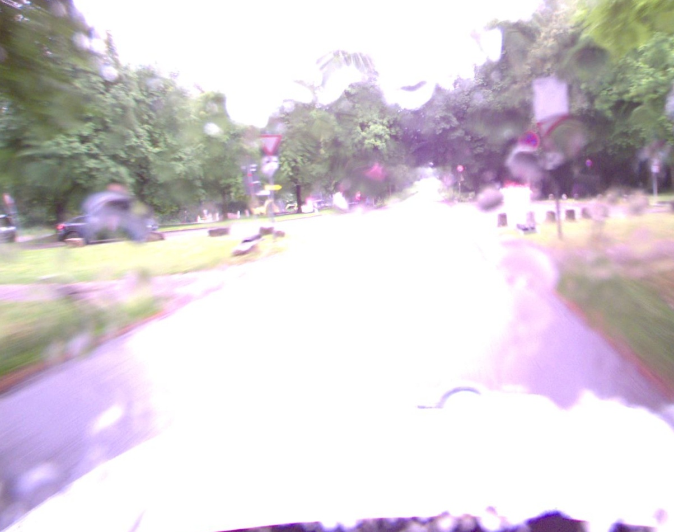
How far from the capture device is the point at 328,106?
52.0 metres

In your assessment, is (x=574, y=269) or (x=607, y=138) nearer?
(x=574, y=269)

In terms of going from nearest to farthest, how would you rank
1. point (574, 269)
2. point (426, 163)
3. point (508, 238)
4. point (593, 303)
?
point (593, 303) → point (574, 269) → point (508, 238) → point (426, 163)

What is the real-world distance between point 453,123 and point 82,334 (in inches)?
1750

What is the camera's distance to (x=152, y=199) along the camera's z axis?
147 feet

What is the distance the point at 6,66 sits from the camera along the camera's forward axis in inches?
268

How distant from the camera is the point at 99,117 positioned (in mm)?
7076

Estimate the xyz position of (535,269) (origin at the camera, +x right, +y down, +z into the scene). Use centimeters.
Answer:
(348, 7, 912)

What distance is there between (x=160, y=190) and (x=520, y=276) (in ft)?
132

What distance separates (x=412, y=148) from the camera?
2001 inches

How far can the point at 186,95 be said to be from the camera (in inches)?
1873

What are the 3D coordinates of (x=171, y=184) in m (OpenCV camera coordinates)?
(-12.37, -6.42, 44.18)

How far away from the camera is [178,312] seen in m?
8.11

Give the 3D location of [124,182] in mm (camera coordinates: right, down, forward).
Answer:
(-14535, -6045, 40794)

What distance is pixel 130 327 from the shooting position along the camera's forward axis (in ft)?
24.5

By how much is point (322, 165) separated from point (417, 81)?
41.6 feet

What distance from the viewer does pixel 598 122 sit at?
44.5m

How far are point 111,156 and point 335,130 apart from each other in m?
18.8

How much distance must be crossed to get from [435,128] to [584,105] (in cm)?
1330

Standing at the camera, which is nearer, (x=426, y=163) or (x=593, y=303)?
(x=593, y=303)

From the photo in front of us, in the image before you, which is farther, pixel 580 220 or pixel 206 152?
pixel 206 152

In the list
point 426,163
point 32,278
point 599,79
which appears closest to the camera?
point 32,278

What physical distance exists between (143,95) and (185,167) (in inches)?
268
